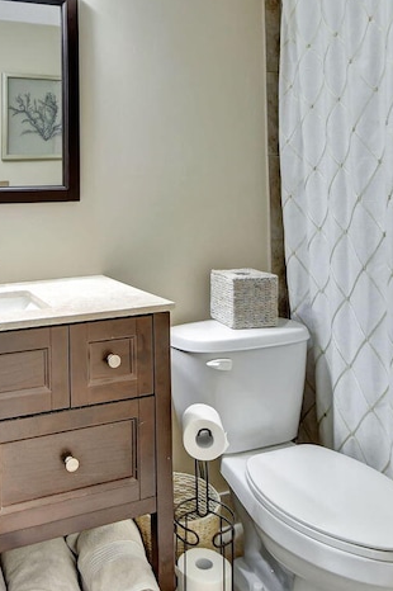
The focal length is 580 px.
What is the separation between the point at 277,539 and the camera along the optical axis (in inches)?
62.9

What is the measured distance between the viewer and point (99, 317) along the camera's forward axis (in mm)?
1396

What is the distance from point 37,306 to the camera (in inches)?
61.5

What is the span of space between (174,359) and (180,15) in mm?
1204

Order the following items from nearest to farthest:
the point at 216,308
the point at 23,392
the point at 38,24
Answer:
the point at 23,392 < the point at 38,24 < the point at 216,308

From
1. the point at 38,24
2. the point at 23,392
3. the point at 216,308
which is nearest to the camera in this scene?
the point at 23,392

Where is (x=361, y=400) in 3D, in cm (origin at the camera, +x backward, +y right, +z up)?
(-193, 50, -31)

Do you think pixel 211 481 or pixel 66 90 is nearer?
pixel 66 90

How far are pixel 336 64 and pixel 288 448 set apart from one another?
1233mm

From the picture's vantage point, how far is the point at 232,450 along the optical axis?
193 cm

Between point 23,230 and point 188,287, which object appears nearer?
point 23,230

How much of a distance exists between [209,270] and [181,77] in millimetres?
711

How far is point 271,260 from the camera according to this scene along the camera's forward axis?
2.30 meters

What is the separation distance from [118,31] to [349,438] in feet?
5.06

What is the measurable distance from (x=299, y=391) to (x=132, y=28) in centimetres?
135

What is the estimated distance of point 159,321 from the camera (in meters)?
1.49

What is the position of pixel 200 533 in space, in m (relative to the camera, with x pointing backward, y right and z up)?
(-2.15, 0.00, -0.81)

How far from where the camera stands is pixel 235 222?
86.6 inches

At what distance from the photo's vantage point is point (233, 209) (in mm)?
2191

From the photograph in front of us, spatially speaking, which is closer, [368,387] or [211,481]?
[368,387]

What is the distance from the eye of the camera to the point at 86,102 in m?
1.84

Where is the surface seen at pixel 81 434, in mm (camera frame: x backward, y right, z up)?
(-1428, -282, -330)

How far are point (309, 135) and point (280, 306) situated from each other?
66cm
